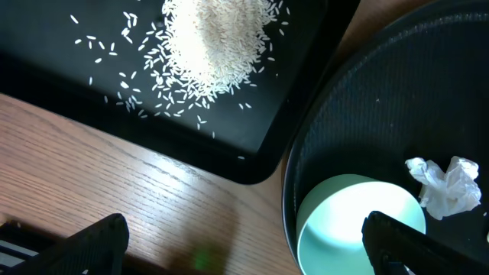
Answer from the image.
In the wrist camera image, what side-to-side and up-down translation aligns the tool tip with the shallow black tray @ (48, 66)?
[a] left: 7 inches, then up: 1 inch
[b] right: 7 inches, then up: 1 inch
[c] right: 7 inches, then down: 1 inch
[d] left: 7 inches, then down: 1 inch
a
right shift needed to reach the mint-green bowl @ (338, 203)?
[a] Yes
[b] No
a
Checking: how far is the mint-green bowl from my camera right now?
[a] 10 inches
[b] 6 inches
a
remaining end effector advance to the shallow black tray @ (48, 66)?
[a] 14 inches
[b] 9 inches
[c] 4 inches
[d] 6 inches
d
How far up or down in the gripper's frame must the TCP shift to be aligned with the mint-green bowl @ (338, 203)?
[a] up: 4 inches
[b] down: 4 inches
b
